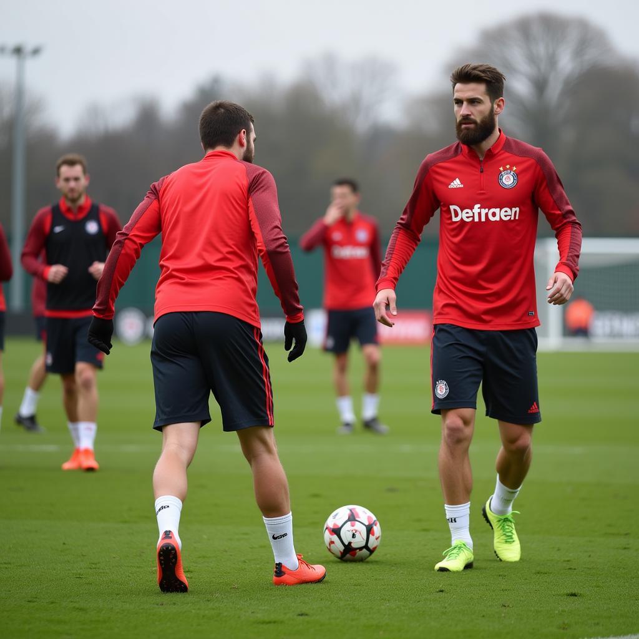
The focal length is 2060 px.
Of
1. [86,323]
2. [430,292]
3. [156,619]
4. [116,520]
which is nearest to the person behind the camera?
[156,619]

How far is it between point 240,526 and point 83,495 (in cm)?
247

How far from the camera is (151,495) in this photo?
603 inches

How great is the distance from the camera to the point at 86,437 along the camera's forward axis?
57.9 feet

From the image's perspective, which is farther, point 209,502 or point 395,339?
point 395,339

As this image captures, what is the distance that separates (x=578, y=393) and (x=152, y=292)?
1621 inches

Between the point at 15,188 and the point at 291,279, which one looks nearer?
the point at 291,279

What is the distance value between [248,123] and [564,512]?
5288 millimetres

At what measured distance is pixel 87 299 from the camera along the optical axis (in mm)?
17687

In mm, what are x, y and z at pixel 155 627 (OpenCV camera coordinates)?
(-629, 1183, 7910)

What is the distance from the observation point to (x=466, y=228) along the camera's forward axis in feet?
35.7

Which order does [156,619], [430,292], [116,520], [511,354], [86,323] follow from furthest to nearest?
1. [430,292]
2. [86,323]
3. [116,520]
4. [511,354]
5. [156,619]

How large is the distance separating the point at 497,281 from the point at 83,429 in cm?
738

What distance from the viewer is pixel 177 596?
9.03 m

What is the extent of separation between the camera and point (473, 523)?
13.5 meters

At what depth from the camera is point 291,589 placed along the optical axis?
374 inches

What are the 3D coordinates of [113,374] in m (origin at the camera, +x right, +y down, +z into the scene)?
(-4.21, 1.13, 42.03)

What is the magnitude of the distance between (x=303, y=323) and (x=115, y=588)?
4.97 feet

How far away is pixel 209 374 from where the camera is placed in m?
9.46

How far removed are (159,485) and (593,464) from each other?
35.3 ft

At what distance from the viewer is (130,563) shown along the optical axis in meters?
10.6

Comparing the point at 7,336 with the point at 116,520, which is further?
the point at 7,336

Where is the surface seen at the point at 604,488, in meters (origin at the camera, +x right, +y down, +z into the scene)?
(2.27, 1.34, 16.39)
